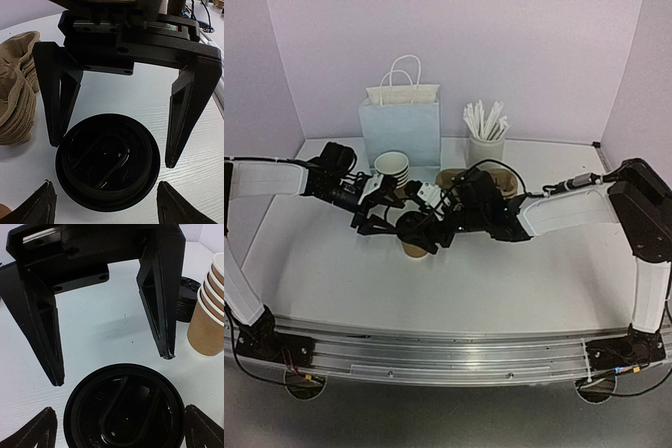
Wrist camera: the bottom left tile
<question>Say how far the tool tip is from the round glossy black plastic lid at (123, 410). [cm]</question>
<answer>0.5</answer>
